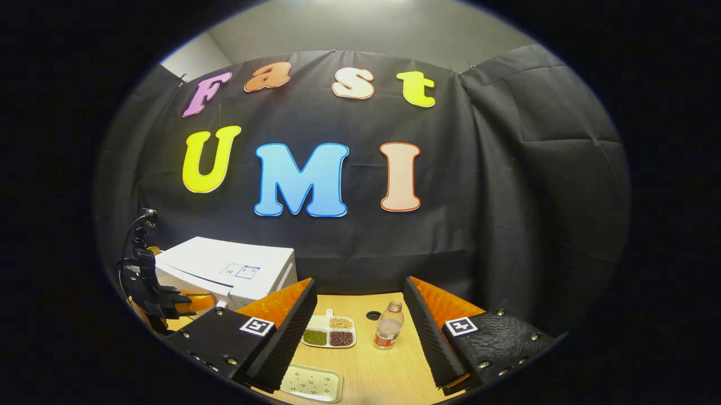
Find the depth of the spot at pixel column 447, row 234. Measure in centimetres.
66.9
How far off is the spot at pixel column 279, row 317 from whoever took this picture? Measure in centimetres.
7.7
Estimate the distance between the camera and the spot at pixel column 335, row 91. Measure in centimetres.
60.1
